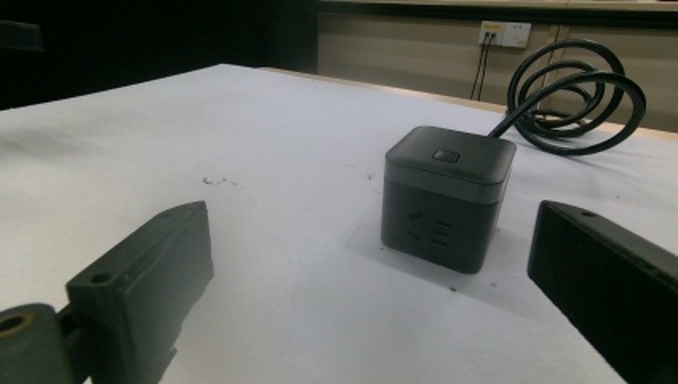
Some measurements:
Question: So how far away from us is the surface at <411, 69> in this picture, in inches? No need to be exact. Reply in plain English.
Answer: Measured from the camera, the surface at <411, 69> is 59 in away.

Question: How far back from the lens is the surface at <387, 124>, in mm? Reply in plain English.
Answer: Seen from the camera, the surface at <387, 124> lies at a depth of 378 mm.

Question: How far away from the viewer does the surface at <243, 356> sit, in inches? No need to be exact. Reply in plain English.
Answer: The surface at <243, 356> lies at roughly 6 in from the camera.

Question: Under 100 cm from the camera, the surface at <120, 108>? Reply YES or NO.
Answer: YES

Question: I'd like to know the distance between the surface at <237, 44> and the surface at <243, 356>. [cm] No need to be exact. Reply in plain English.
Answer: Going straight from the surface at <237, 44> to the surface at <243, 356> covers 113 cm.

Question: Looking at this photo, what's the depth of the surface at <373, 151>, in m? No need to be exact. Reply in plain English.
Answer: The surface at <373, 151> is at a depth of 0.32 m.

